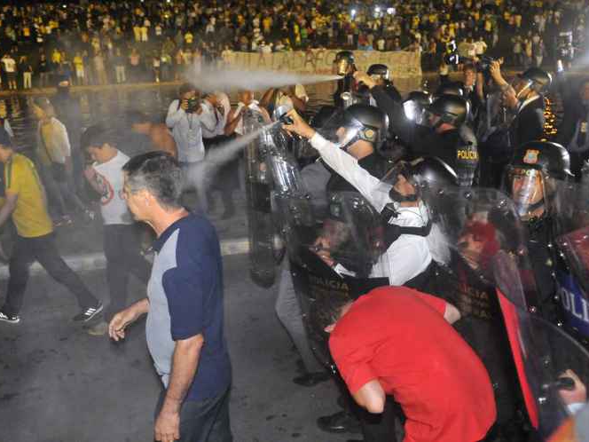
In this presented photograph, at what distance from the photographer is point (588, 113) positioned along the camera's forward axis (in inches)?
339

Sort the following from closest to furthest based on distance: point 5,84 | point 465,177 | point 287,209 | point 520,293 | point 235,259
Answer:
point 520,293 < point 287,209 < point 465,177 < point 235,259 < point 5,84

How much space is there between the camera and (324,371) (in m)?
5.00

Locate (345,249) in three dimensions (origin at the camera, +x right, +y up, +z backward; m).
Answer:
(0.26, -0.15, -3.45)

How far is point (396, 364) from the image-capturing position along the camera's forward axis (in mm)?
2627

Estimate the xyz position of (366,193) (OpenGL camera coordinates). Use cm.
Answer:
(47, 17, -434)

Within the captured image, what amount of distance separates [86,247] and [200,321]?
214 inches

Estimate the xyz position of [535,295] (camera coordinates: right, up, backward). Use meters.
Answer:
(1.22, -0.38, -3.42)

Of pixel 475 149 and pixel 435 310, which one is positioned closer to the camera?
pixel 435 310

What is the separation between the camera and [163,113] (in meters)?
19.7

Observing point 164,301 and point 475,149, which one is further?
point 475,149

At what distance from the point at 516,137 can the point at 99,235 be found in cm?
517

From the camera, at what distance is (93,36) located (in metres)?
29.3

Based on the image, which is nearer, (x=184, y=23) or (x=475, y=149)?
(x=475, y=149)

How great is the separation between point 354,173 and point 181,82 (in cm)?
2689

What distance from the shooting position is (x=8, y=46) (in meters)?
30.2

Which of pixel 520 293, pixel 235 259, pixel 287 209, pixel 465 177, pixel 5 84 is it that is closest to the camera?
pixel 520 293

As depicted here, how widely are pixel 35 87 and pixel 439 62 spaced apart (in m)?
19.8

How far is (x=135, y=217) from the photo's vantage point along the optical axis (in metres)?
3.15

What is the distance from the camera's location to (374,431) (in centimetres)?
336

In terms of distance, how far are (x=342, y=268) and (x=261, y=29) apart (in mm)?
32465

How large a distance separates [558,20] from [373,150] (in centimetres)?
3856

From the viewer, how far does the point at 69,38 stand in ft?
97.9
